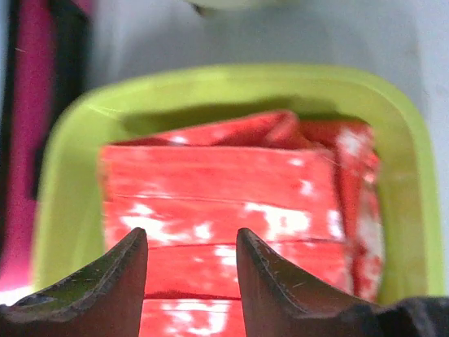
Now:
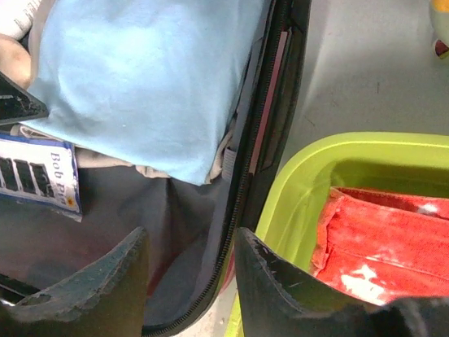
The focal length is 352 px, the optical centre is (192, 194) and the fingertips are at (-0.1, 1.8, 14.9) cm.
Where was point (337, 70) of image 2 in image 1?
[133, 45]
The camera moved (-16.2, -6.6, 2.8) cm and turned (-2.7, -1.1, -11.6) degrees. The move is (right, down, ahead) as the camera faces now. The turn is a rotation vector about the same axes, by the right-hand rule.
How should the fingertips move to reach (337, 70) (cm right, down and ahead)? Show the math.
Same point in image 1: (133, 45)
Lens distortion: small
Corrected for the turn = (133, 45) rotated by (2.7, 1.1, 11.6) degrees = (172, 17)
Disparity in x = 172 - 337 = -165 px
Pixels from centre = 172 - 192 = -20 px
Depth = (focal length × move right - pixels from centre × move ahead) / disparity = (352 × (-16.2) - (-20) × 2.8) / (-165) = (-5702.4 - (-56)) / (-165) = -5646.4 / (-165) = 34.2 cm
Right of the camera = (x - centre x) × depth / focal length = (337 - 192) × 34.2 / 352 = 14.1 cm
Down from the camera = (y - centre y) × depth / focal length = (70 - 194) × 34.2 / 352 = -12.0 cm
Offset = (right, down, depth) - fingertips = (14.1, -12.0, 34.2) - (-0.1, 1.8, 14.9) = (14.2, -13.8, 19.3) cm
If I closed now, would that point be between the fingertips? no
